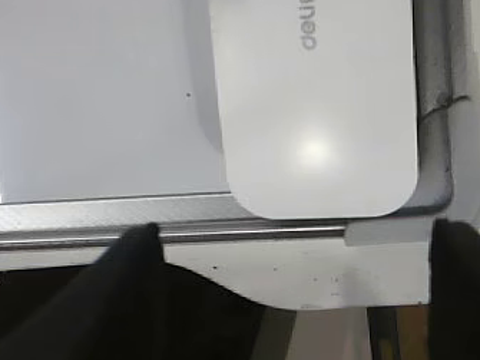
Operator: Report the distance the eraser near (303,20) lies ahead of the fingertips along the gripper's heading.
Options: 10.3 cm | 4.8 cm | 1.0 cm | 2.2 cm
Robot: 10.3 cm
